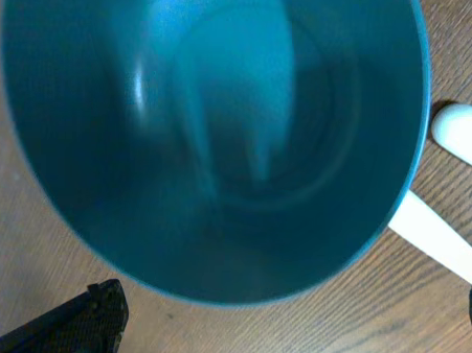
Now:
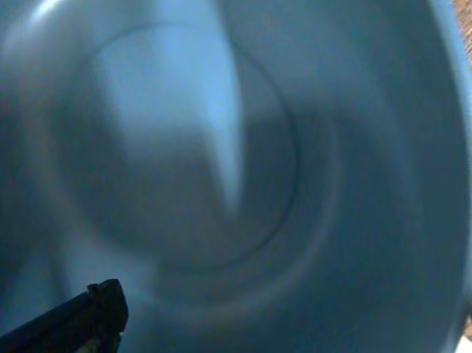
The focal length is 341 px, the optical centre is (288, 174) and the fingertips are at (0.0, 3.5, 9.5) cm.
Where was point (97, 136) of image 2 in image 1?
[192, 87]
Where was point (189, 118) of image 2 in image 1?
[257, 71]
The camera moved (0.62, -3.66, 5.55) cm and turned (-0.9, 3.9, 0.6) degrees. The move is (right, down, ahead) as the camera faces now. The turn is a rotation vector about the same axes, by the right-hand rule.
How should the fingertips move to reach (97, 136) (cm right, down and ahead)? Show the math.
In image 1: (192, 87)
Lens distortion: small
Without the rotation = (192, 87) rotated by (0.9, -3.9, -0.6) degrees = (165, 80)
Disparity in x = 165 - 97 = 68 px
Pixels from centre = 165 - 288 = -123 px
Depth = (focal length * move right - pixels from centre * move ahead) / disparity = (341 * 0.62 - (-123) * 5.55) / 68 = (211.42 - (-682.65)) / 68 = 894.07 / 68 = 13.1 cm
Right of the camera = (x - centre x) * depth / focal length = (97 - 288) * 13.1 / 341 = -7.3 cm
Down from the camera = (y - centre y) * depth / focal length = (136 - 174) * 13.1 / 341 = -1.5 cm
From the fingertips = (right, down, depth) - fingertips = (-7.3, -1.5, 13.1) - (0.0, 3.5, 9.5) = (-7.3, -5.0, 3.6) cm
Between the fingers? no
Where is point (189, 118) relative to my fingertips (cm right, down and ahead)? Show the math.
In image 1: (257, 71)
Lens distortion: small
Without the rotation = (257, 71) rotated by (0.9, -3.9, -0.6) degrees = (232, 65)
Disparity in y = 65 - 118 = -53 px
Pixels from centre = 65 - 174 = -109 px
Depth = (focal length * move down - pixels from centre * move ahead) / disparity = (341 * (-3.66) - (-109) * 5.55) / (-53) = (-1248.06 - (-604.95)) / (-53) = -643.11 / (-53) = 12.1 cm
Right of the camera = (x - centre x) * depth / focal length = (189 - 288) * 12.1 / 341 = -3.5 cm
Down from the camera = (y - centre y) * depth / focal length = (118 - 174) * 12.1 / 341 = -2.0 cm
From the fingertips = (right, down, depth) - fingertips = (-3.5, -2.0, 12.1) - (0.0, 3.5, 9.5) = (-3.5, -5.5, 2.6) cm
Between the fingers? no
